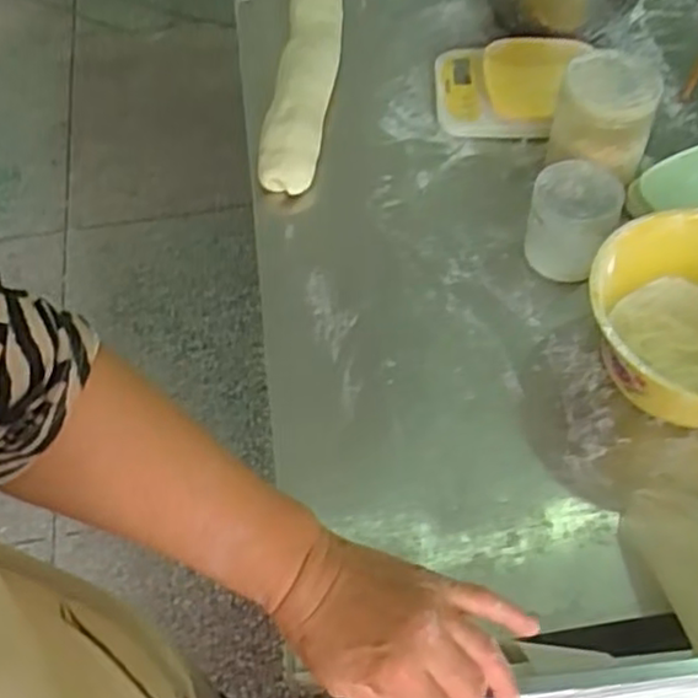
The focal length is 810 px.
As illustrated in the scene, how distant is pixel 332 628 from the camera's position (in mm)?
433

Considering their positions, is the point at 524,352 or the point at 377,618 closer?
the point at 377,618

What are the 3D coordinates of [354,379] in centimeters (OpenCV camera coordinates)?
(0.5, 2.8, 73.1)

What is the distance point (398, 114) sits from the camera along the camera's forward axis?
0.94 metres

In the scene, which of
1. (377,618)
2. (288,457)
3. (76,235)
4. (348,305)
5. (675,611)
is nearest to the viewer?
(377,618)

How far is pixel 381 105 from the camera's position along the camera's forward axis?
38.17 inches

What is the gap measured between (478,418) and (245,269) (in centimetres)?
121.5

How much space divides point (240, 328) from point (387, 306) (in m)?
0.97

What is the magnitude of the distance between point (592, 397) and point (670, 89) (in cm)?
45.7

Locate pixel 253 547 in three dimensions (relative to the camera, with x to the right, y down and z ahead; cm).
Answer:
(-5.0, 10.5, 42.8)

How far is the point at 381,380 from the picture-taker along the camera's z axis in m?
0.73

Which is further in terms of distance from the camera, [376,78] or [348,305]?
[376,78]

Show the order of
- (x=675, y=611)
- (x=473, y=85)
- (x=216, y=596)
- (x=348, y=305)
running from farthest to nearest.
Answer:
(x=216, y=596)
(x=473, y=85)
(x=348, y=305)
(x=675, y=611)

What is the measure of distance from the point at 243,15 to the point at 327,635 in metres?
0.91

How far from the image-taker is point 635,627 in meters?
0.59

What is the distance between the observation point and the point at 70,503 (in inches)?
16.09

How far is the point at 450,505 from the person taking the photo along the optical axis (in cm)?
66.7

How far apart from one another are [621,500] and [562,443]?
2.71 inches

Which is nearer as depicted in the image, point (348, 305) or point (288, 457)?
point (288, 457)

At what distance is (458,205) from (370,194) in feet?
0.31

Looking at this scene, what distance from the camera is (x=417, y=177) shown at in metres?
0.87

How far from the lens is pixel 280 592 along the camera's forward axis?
0.44m

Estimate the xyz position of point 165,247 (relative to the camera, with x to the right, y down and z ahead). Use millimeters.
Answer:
(-414, -228, 1866)
